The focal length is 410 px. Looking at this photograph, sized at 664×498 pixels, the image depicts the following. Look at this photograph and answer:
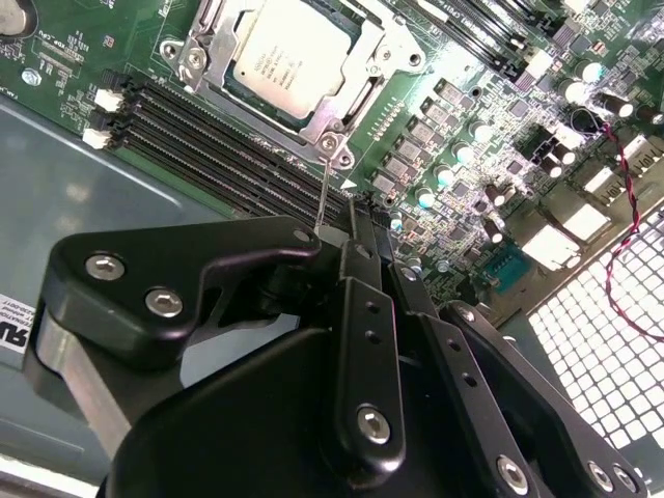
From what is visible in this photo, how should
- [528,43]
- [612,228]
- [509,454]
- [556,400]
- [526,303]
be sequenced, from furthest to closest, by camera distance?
1. [526,303]
2. [612,228]
3. [528,43]
4. [556,400]
5. [509,454]

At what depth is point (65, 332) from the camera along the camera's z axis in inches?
2.72

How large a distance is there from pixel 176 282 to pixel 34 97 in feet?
0.606

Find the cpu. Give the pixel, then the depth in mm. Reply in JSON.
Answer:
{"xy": [285, 53], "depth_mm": 175}

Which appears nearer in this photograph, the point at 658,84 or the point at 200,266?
the point at 200,266

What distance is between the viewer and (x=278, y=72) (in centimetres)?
17.9

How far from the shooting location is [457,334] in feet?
0.327

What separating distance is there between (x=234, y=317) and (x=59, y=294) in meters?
0.042

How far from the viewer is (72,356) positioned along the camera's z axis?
70 millimetres

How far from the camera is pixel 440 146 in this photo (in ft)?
0.659

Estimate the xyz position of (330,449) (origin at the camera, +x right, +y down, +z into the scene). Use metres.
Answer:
(0.000, 0.031, 0.062)

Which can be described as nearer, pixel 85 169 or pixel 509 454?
pixel 509 454

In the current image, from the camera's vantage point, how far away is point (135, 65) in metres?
0.187

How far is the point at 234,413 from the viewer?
6.3cm

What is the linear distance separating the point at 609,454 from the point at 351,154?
0.157 meters

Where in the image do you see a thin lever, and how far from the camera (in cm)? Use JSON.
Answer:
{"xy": [324, 187], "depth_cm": 20.9}

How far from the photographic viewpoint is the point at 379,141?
201 millimetres

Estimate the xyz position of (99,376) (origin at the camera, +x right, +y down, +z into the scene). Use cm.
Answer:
(-3.7, 2.1, 6.5)

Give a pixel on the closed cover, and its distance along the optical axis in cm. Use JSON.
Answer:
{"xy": [352, 95], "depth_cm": 18.5}
